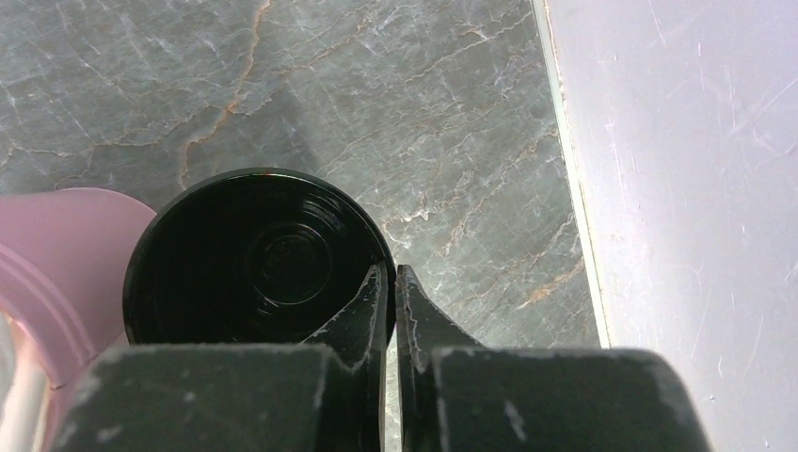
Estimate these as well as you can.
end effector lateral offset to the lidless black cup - Left 6.2 centimeters.
